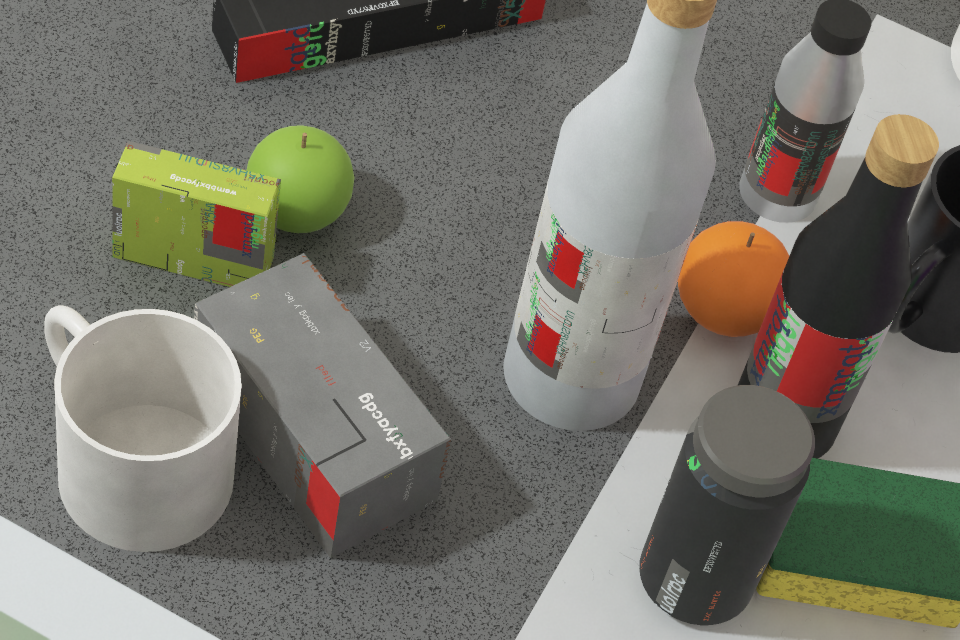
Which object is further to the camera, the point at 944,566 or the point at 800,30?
the point at 800,30

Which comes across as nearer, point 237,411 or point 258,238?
point 237,411

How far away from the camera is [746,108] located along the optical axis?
4.330 ft

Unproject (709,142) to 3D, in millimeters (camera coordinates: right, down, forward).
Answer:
(108, -84, 1026)

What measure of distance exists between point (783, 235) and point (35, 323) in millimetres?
429

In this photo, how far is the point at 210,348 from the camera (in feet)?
3.52

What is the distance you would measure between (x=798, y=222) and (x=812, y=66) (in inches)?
4.79

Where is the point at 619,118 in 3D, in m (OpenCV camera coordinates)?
(0.064, -0.092, 0.996)

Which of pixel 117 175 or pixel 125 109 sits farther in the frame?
pixel 125 109

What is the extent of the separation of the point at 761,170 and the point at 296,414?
1.092ft

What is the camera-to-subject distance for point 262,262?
1.16 metres

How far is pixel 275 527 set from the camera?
1.10m

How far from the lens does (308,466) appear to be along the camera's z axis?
106.6 centimetres

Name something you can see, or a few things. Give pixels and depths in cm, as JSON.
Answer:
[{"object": "bottle", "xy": [844, 283], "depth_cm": 104.8}]

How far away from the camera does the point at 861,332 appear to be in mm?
1070

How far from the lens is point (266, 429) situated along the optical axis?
1.09m

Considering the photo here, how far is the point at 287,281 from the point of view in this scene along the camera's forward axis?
1120 mm

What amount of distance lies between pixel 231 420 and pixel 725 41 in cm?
47.1
